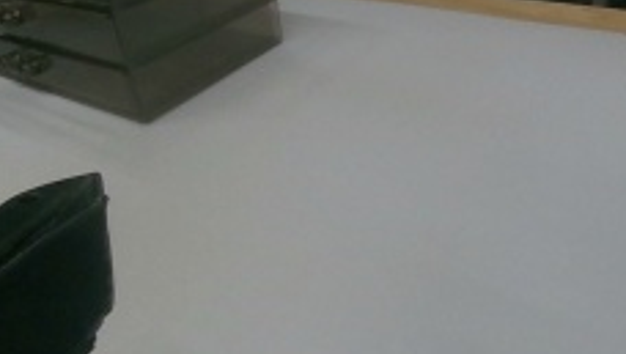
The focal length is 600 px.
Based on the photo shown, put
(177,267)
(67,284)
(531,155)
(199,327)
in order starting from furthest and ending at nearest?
(531,155), (177,267), (199,327), (67,284)

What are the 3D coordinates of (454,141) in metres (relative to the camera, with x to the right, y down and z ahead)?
(0.074, -0.019, 0.308)

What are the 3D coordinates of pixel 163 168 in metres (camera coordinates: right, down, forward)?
(-0.078, -0.004, 0.316)

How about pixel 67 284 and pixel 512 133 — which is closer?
pixel 67 284

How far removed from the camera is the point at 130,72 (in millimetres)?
338

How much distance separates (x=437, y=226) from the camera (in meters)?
0.257

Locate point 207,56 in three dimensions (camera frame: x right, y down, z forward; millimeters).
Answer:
(-66, -77, 380)

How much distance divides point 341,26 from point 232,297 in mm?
277

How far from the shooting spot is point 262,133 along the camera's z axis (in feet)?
1.098

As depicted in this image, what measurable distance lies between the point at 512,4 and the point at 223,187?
1.089ft

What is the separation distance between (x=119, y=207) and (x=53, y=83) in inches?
5.86

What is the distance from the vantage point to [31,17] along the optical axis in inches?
14.50

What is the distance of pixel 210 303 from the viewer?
23.5 cm

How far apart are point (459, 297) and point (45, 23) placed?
11.51 inches

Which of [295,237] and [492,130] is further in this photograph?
[492,130]

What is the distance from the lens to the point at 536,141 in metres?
0.300

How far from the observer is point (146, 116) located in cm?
35.4

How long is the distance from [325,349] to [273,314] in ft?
0.087

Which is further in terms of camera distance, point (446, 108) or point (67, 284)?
point (446, 108)

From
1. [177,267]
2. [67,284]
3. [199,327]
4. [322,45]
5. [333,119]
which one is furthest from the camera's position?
[322,45]

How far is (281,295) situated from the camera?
9.23 inches

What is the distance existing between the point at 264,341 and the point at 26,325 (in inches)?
6.13

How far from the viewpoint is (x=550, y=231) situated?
0.807 feet
